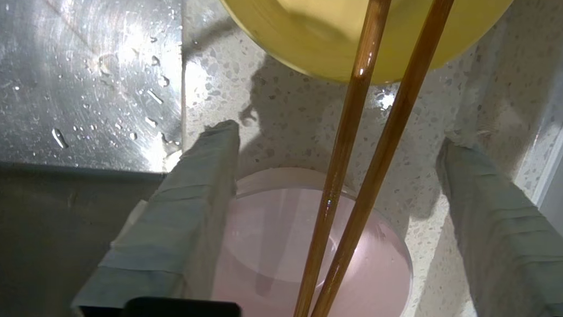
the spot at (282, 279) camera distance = 8.5 in
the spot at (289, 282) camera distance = 8.5 in
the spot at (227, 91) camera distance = 7.2 in
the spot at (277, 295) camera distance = 8.5 in
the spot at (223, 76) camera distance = 7.1 in
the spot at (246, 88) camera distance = 7.2 in
